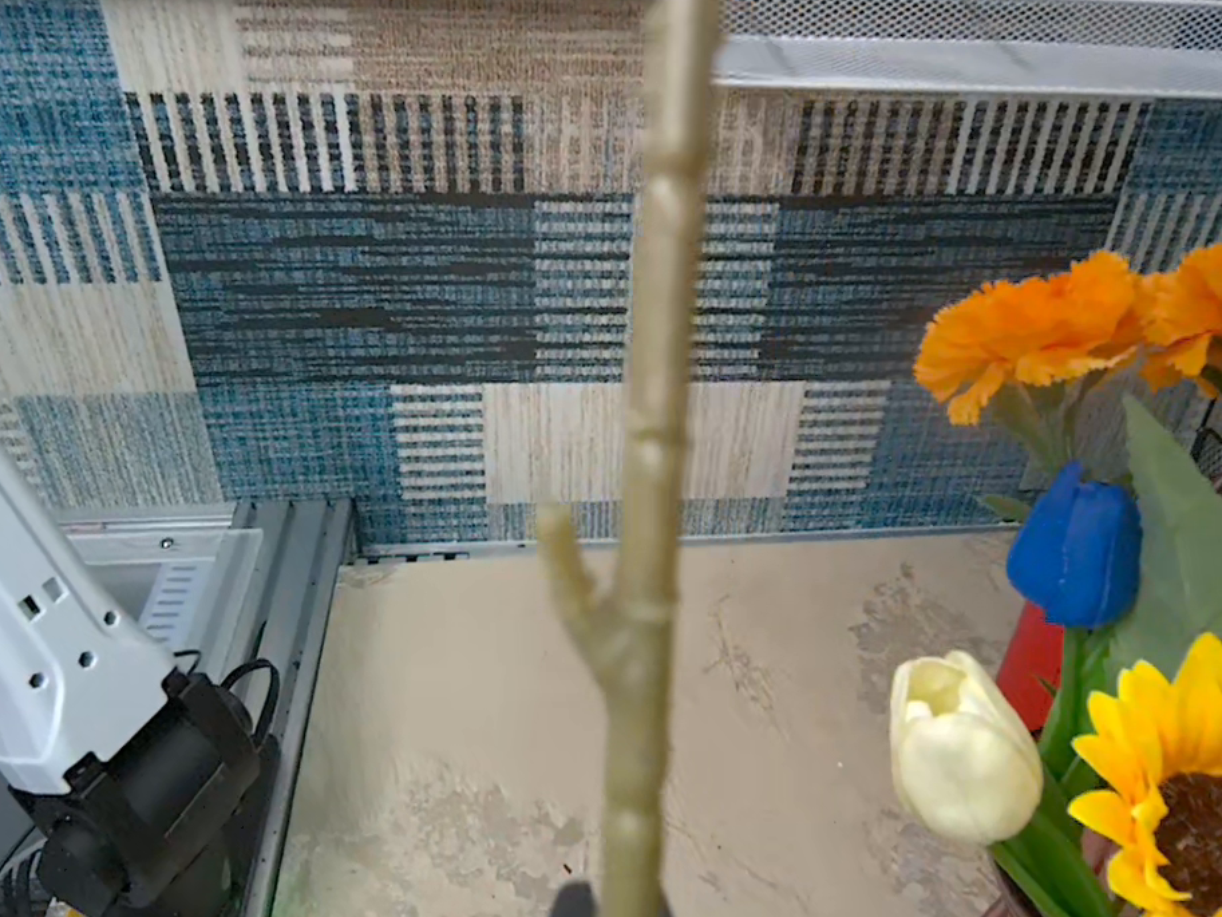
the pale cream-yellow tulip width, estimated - 1.3 inches
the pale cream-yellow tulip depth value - 8.2 inches
